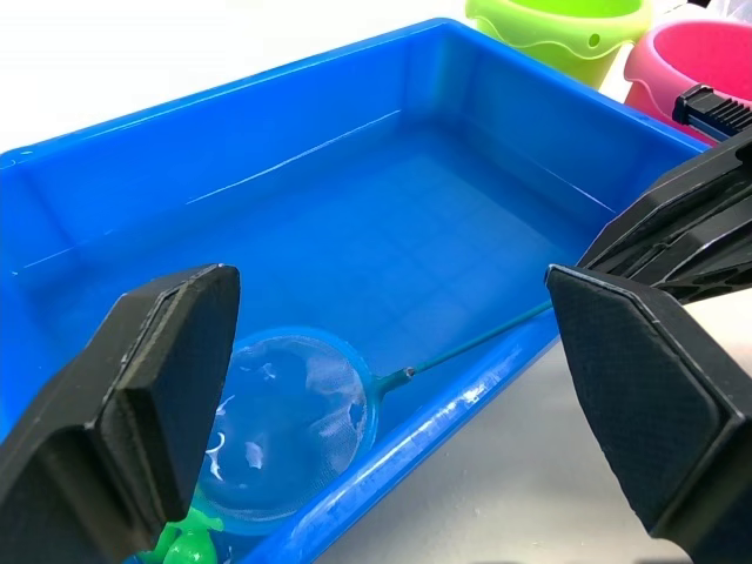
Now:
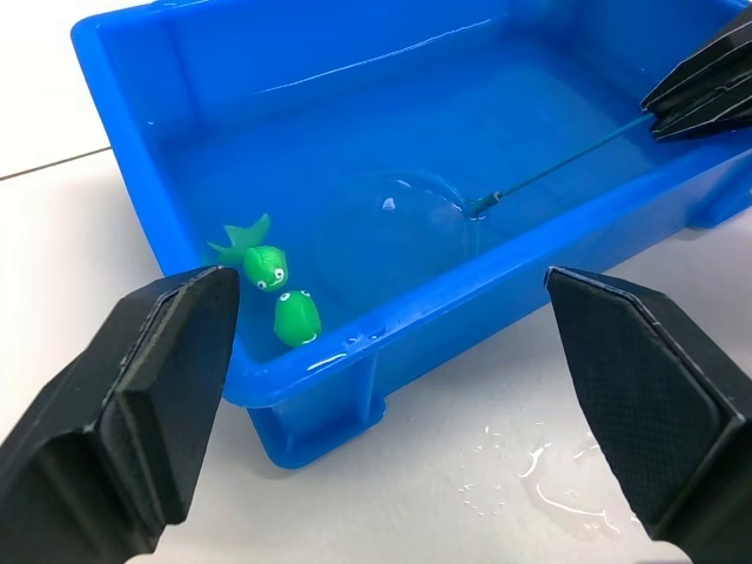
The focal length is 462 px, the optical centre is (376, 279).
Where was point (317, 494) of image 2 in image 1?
out of view
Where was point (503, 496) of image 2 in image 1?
out of view
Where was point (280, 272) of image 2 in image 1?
hidden
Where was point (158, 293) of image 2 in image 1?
on the gripper
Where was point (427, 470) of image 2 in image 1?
out of view
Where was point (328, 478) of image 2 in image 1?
out of view
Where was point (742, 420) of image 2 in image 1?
on the gripper
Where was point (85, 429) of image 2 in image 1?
on the gripper
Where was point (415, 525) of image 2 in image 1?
out of view
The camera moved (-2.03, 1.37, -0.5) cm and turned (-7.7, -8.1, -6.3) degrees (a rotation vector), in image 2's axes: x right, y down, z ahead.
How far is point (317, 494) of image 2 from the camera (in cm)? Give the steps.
Match in image 1: out of view, so can't triangulate
Depth ≈ 18.3 cm
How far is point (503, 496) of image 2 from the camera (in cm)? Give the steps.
Match in image 1: out of view, so can't triangulate
Depth ≈ 18.6 cm
